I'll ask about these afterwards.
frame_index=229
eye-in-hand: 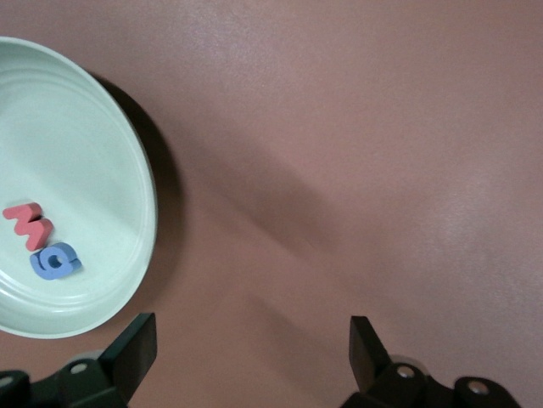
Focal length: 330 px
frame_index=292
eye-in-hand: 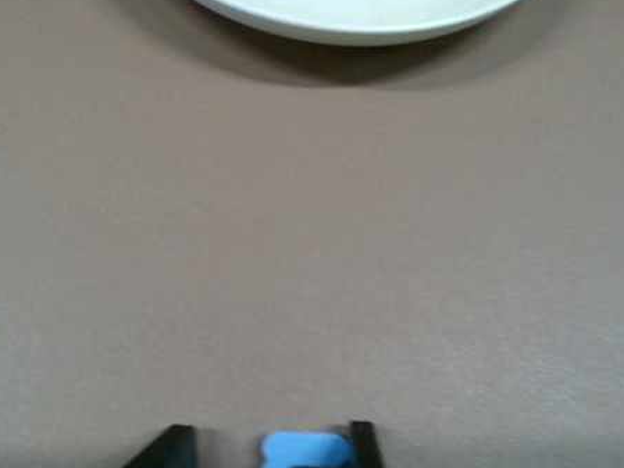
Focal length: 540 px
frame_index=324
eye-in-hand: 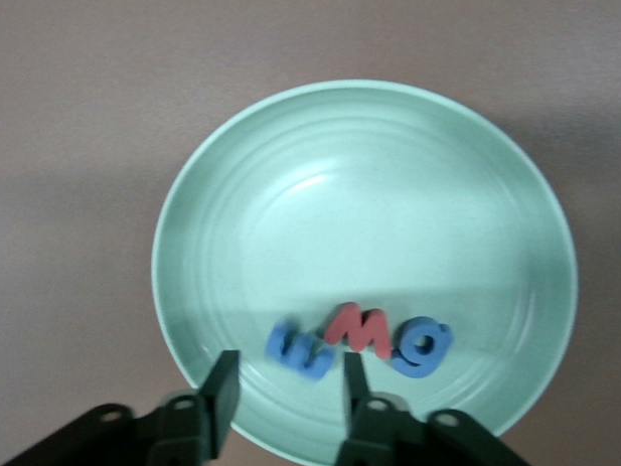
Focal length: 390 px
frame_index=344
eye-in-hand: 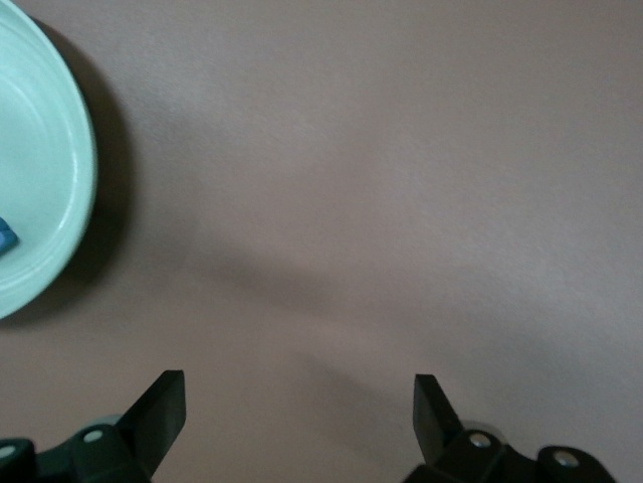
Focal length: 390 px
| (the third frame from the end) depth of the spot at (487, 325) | 172 mm |
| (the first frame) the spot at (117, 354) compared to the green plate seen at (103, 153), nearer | the spot at (117, 354) |
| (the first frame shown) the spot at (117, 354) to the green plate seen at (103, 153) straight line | 152 mm |
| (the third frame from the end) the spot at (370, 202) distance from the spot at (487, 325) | 55 mm |
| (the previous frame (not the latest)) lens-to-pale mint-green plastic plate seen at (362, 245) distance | 201 mm |
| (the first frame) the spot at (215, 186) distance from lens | 221 mm |
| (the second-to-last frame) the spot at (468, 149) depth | 170 mm |
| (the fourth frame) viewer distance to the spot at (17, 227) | 235 mm |
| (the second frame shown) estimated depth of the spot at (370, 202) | 183 mm |
